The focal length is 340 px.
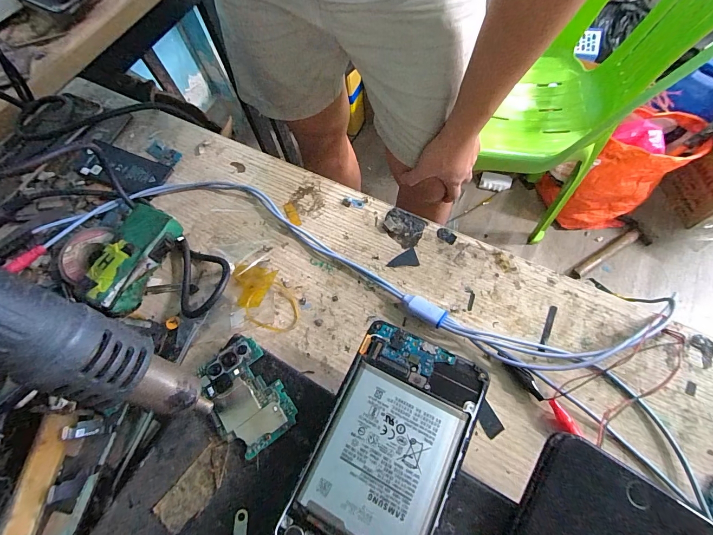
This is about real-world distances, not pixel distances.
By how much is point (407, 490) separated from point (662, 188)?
1402 millimetres

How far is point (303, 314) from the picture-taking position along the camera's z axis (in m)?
0.258

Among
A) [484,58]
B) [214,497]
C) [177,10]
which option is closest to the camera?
[214,497]

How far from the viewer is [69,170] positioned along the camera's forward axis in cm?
33.4

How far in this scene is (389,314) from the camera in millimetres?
254

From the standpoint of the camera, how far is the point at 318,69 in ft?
1.810

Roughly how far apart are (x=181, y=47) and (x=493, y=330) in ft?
4.550

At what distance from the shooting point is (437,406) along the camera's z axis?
0.183 metres

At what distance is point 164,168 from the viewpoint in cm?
32.7

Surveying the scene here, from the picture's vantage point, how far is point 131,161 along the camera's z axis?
1.083ft

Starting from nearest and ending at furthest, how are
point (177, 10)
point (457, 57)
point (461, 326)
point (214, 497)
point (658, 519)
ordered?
point (658, 519)
point (214, 497)
point (461, 326)
point (457, 57)
point (177, 10)

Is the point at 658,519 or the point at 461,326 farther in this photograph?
the point at 461,326

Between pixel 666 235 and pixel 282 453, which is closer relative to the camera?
pixel 282 453

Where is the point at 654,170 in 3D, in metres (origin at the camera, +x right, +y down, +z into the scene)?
(0.797, -0.260, 0.898)

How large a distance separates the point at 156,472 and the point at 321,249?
0.602ft

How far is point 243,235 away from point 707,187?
4.325 feet

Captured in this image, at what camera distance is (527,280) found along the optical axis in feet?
0.835

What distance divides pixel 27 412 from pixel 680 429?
0.402m

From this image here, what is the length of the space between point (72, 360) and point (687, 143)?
4.596 feet

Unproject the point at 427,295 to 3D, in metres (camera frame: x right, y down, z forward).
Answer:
(0.054, 0.021, 0.256)

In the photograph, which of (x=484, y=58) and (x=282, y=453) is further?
(x=484, y=58)

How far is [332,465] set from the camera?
0.175m

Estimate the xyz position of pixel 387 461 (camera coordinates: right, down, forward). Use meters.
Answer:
(0.016, 0.100, 0.174)
